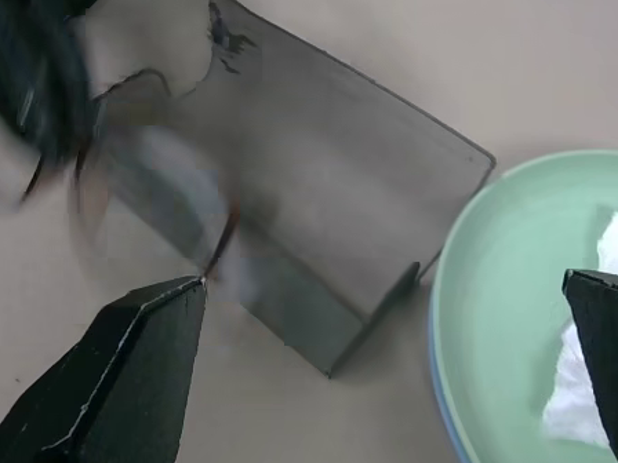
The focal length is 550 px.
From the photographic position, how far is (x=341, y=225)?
241 mm

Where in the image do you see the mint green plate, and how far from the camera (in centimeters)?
[535,279], 22.1 centimeters

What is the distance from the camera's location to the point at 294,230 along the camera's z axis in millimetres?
237

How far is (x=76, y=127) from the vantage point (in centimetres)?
15.6

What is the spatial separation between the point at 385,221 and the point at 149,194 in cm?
10.2

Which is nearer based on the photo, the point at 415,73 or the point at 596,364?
the point at 596,364

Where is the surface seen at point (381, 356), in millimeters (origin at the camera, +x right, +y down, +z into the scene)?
(28, 48, 209)

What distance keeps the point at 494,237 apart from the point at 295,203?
3.42 inches

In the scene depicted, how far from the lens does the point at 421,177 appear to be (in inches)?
10.19

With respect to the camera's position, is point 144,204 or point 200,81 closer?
point 144,204

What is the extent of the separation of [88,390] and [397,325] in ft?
0.54

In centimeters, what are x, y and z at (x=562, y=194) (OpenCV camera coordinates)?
(11.3, -1.6, 23.9)

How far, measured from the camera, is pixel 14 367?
0.657 ft

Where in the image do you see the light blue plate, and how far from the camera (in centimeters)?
(461, 444), 17.1 centimeters

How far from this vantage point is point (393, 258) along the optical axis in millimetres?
234

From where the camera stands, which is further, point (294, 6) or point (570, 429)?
point (294, 6)

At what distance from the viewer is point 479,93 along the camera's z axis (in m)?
0.29

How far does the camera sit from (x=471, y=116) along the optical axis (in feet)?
0.92
